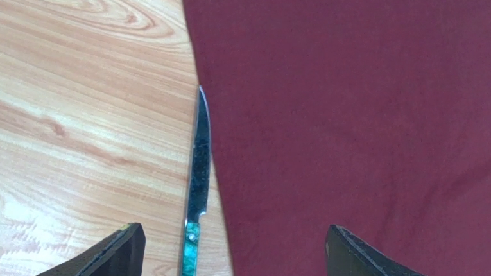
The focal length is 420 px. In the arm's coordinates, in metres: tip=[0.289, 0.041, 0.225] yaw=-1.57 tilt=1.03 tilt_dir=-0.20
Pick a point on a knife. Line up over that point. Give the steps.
Knife: pixel (200, 156)
Going straight down, the gripper lands at: (154, 232)
Gap right in the picture ≈ 0.037 m
Gap up in the picture ≈ 0.067 m
Picture right, in the arm's axes = (cos(yaw), sin(yaw)) = (cos(-1.57), sin(-1.57)) = (0.001, -1.000)
Picture up, in the arm's axes = (-sin(yaw), cos(yaw)) = (1.000, 0.001)
Move = gap right × picture right + gap up × picture up = 0.037 × (0.001, -1.000) + 0.067 × (1.000, 0.001) = (0.067, -0.037) m
Target = tip + move = (0.289, 0.041) + (0.067, -0.037) = (0.356, 0.004) m
Length of the move = √(0.067² + (-0.037)²) = 0.077 m
Already lined up (within 0.02 m)? 0.077 ≥ 0.02, so no
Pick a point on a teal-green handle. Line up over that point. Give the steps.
Teal-green handle: pixel (192, 226)
Going straight down, the gripper lands at: (154, 232)
Gap right in the picture ≈ 0.031 m
Gap up in the picture ≈ 0.005 m
Picture right, in the arm's axes = (cos(yaw), sin(yaw)) = (cos(-1.57), sin(-1.57)) = (0.001, -1.000)
Picture up, in the arm's axes = (-sin(yaw), cos(yaw)) = (1.000, 0.001)
Move = gap right × picture right + gap up × picture up = 0.031 × (0.001, -1.000) + 0.005 × (1.000, 0.001) = (0.005, -0.031) m
Target = tip + move = (0.289, 0.041) + (0.005, -0.031) = (0.294, 0.010) m
Length of the move = √(0.005² + (-0.031)²) = 0.031 m
Already lined up (within 0.02 m)? 0.031 ≥ 0.02, so no
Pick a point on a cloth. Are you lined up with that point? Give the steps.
Cloth: pixel (382, 70)
Going straight down, the gripper lands at: (154, 232)
Gap right in the picture ≈ 0.232 m
Gap up in the picture ≈ 0.171 m
Picture right, in the arm's axes = (cos(yaw), sin(yaw)) = (cos(-1.57), sin(-1.57)) = (0.001, -1.000)
Picture up, in the arm's axes = (-sin(yaw), cos(yaw)) = (1.000, 0.001)
Move = gap right × picture right + gap up × picture up = 0.232 × (0.001, -1.000) + 0.171 × (1.000, 0.001) = (0.171, -0.232) m
Target = tip + move = (0.289, 0.041) + (0.171, -0.232) = (0.460, -0.191) m
Length of the move = √(0.171² + (-0.232)²) = 0.288 m
Lined up (within 0.02 m)? 0.288 ≥ 0.02, so no
